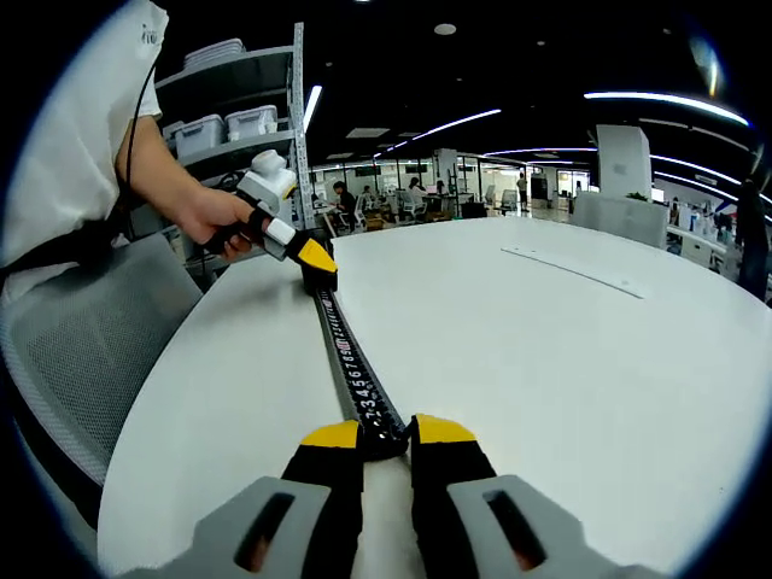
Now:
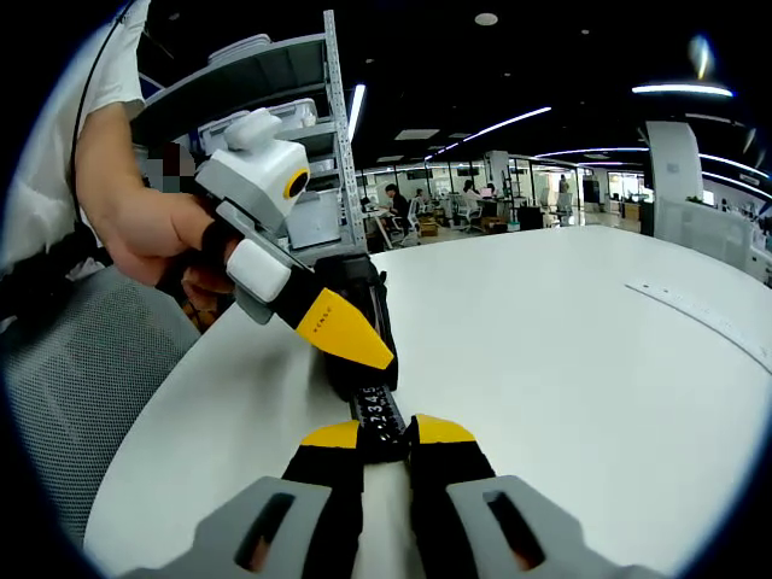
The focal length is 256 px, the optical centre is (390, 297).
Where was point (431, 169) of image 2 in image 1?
[379, 166]
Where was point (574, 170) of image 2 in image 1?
[523, 168]
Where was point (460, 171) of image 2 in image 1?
[408, 168]
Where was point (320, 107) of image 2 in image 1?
[280, 111]
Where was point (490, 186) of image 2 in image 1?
[438, 182]
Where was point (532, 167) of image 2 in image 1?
[480, 164]
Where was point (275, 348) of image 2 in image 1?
[268, 288]
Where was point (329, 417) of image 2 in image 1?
[308, 303]
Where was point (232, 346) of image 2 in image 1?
[235, 293]
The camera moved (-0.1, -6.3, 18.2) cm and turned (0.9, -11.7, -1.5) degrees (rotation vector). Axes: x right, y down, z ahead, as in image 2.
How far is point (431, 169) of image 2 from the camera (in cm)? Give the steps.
Same point in image 1: (379, 166)
Lens distortion: too large to triangulate
Depth by eye ~ 530.5 cm
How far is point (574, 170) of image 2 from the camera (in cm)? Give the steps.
Same point in image 1: (523, 168)
Lens distortion: too large to triangulate
Depth by eye ~ 449.8 cm
